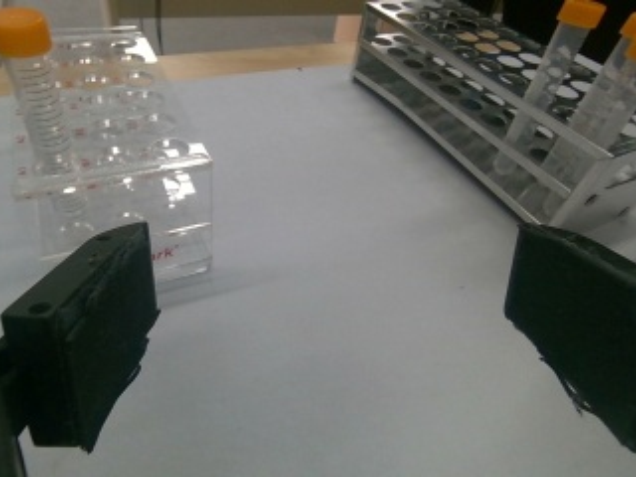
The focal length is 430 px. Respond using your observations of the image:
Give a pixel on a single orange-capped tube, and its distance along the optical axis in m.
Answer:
(44, 110), 0.168 m

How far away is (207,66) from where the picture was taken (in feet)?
1.476

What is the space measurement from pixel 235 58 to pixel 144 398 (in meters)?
0.399

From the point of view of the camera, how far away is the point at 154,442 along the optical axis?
168 millimetres

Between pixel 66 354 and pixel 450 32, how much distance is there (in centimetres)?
37.2

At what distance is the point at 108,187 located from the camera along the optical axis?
0.176 metres

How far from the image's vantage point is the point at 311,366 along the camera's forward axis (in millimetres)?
205

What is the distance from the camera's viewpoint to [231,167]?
0.994ft

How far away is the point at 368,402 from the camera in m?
0.197

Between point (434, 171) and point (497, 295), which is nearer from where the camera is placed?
point (497, 295)

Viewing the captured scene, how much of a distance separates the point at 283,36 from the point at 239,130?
2049mm

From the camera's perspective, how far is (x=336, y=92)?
409 mm

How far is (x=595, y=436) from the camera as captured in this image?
20.6cm

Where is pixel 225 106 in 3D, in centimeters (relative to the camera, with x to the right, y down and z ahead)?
(-7.9, -11.2, 36.2)

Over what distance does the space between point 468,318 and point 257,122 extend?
0.221 metres

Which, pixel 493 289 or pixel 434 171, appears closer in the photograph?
pixel 493 289

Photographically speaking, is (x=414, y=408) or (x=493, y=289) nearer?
(x=414, y=408)

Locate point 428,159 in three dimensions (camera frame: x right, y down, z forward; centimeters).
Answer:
(8.7, -6.3, 35.2)
